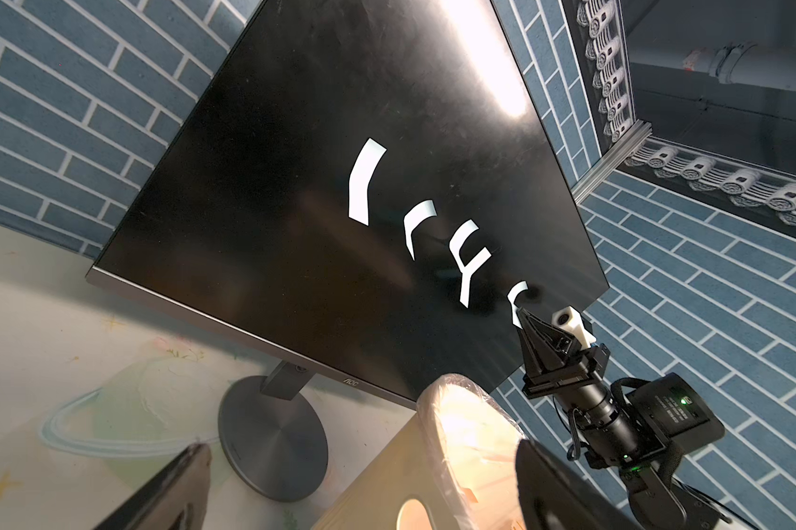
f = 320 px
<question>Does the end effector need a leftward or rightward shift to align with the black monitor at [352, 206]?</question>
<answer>Left, I think.</answer>
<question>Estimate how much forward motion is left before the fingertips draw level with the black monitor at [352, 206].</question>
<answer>Still 22.5 cm.</answer>
